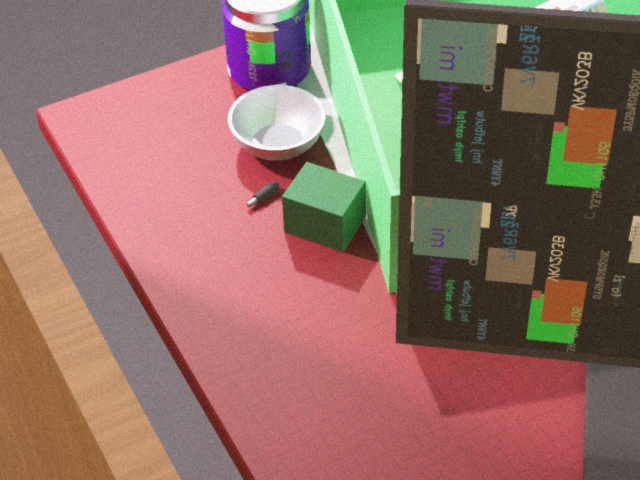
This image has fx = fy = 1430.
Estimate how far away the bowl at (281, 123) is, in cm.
136.9
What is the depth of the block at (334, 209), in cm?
136.1
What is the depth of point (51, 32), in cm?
258.2
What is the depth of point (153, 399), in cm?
201.0
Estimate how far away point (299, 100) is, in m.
1.400
